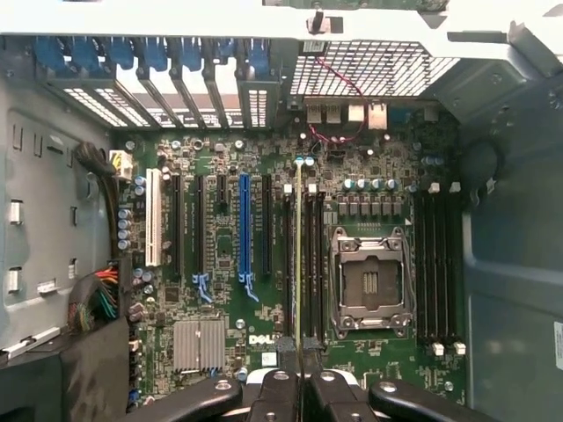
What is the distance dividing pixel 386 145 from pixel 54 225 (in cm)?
28.4

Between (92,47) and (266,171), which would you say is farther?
(266,171)

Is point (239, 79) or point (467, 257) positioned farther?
point (467, 257)

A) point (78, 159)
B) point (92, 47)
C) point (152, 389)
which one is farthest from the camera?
point (152, 389)

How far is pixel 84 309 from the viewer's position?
9.55 inches

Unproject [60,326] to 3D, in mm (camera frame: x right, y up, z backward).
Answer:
(-151, -77, -235)

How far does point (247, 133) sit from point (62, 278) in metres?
0.19

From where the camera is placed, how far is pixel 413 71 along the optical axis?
0.826 feet

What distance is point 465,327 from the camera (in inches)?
12.81

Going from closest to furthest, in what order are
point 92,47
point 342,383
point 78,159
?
point 342,383
point 92,47
point 78,159

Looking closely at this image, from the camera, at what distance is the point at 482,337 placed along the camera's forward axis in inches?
12.01

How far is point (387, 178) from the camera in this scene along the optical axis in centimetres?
33.2

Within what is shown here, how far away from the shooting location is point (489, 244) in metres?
0.30

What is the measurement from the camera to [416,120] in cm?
33.5

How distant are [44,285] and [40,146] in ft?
0.29

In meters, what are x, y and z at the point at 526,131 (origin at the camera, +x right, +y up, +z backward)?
(0.181, 0.062, -0.252)

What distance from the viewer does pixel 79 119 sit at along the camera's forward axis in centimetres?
26.3

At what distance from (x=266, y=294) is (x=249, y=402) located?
23.4cm

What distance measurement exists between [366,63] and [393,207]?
0.457 ft

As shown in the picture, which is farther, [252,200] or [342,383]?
[252,200]

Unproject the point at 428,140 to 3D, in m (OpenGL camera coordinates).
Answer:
(0.144, 0.073, -0.336)

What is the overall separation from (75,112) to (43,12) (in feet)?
0.32

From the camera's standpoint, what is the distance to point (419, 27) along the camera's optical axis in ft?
0.60
